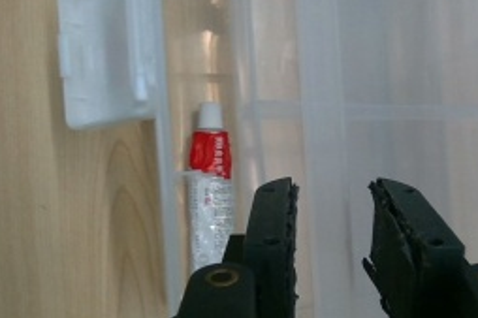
width (the red-and-white label)	23 mm
the red-and-white label depth from viewpoint	246 mm
